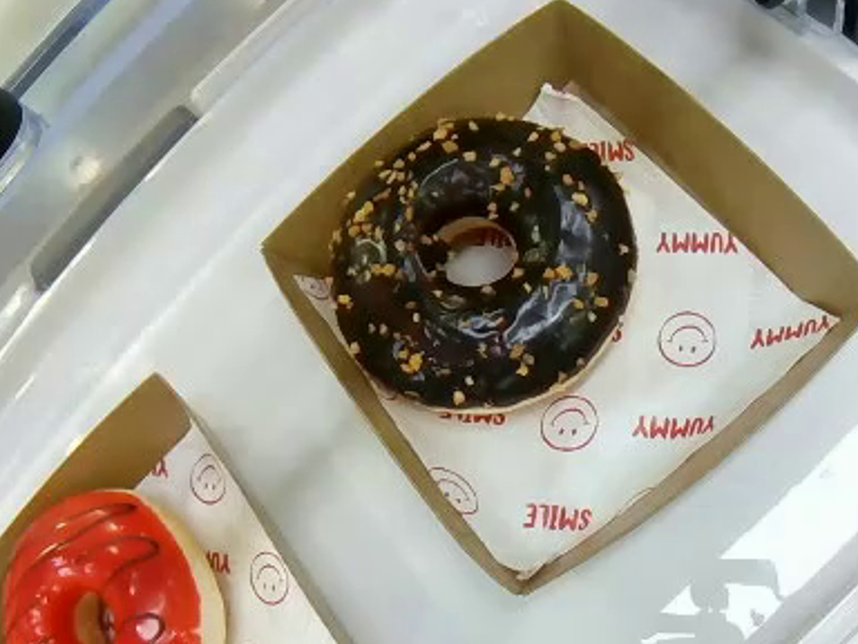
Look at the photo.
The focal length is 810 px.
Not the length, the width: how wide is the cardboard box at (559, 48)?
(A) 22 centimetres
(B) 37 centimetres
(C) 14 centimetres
C
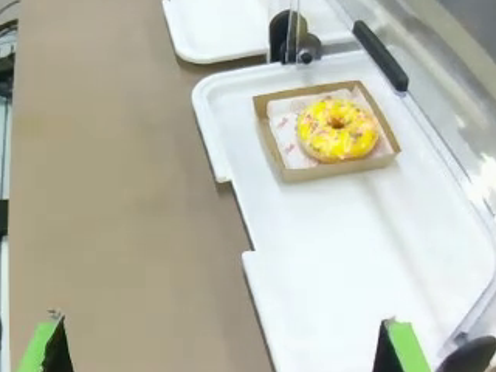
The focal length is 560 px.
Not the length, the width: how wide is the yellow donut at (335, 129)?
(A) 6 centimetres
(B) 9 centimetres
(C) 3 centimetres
B
